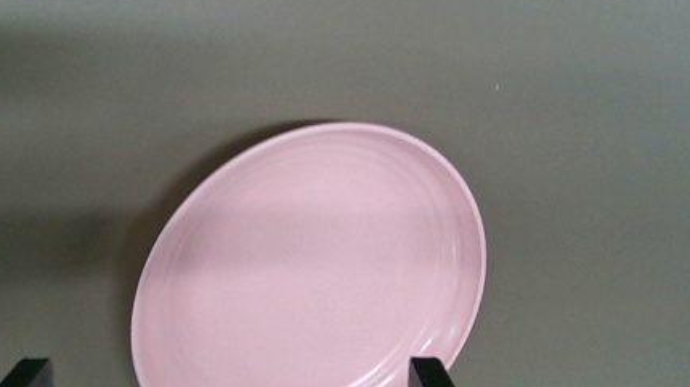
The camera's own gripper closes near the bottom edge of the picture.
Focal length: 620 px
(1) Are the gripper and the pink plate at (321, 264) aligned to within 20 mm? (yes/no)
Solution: No.
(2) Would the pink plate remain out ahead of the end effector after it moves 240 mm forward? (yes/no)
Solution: No.
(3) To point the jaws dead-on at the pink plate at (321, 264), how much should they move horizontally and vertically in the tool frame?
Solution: Right: 37 mm, down: 22 mm.
